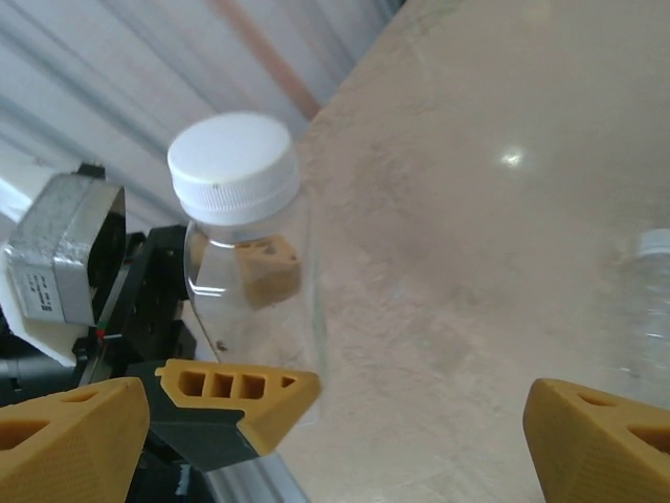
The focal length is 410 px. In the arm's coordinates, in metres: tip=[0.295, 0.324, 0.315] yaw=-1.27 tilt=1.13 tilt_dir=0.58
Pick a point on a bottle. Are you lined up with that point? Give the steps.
Bottle: at (251, 262)
Going straight down, the gripper lands at: (539, 484)
Gap right in the picture ≈ -0.042 m
Gap up in the picture ≈ 0.055 m
Picture right, in the arm's axes = (cos(yaw), sin(yaw)) = (cos(-1.27), sin(-1.27)) = (0.296, -0.955)
Picture up, in the arm's axes = (-sin(yaw), cos(yaw)) = (0.955, 0.296)
Move = gap right × picture right + gap up × picture up = -0.042 × (0.296, -0.955) + 0.055 × (0.955, 0.296) = (0.040, 0.056) m
Target = tip + move = (0.295, 0.324) + (0.040, 0.056) = (0.335, 0.380) m
Length of the move = √(0.040² + 0.056²) = 0.069 m
Lined up (within 0.02 m)? 0.069 ≥ 0.02, so no
